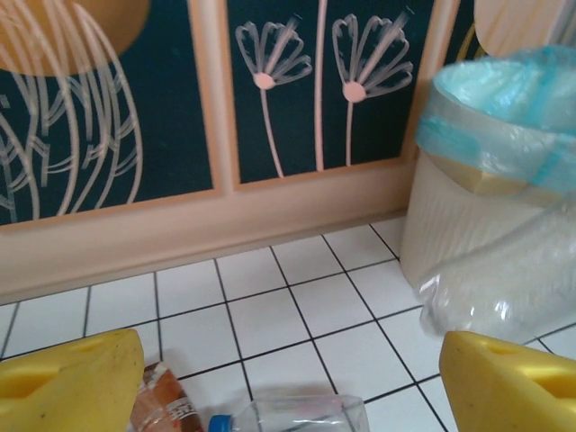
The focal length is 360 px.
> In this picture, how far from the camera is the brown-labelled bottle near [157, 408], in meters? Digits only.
0.362
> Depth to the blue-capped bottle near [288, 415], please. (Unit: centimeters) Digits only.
41.1
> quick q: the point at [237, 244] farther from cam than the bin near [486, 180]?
Yes
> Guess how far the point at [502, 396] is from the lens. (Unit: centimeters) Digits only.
6.8
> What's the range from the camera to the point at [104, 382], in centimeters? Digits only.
7.7
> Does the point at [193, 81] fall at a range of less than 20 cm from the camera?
No
